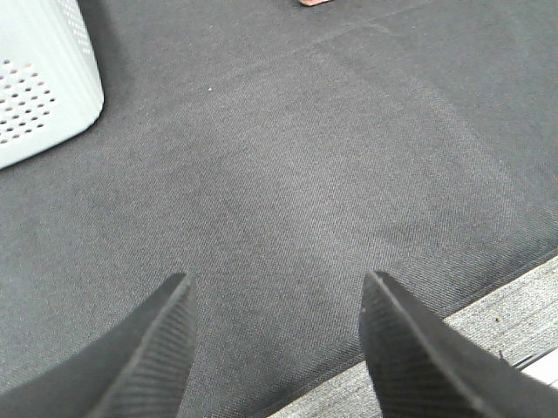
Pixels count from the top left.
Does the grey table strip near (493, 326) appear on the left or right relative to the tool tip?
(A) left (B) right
B
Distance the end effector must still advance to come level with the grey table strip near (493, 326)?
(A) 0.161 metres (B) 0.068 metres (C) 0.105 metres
A
